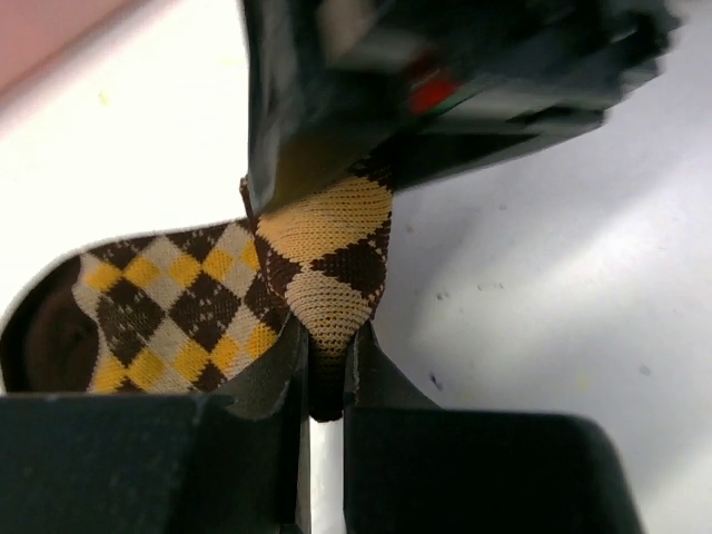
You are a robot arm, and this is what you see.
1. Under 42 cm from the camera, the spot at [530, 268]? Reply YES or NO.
YES
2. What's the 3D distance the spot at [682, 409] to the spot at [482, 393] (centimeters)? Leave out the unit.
6.9
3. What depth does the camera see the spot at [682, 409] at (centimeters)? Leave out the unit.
15.2
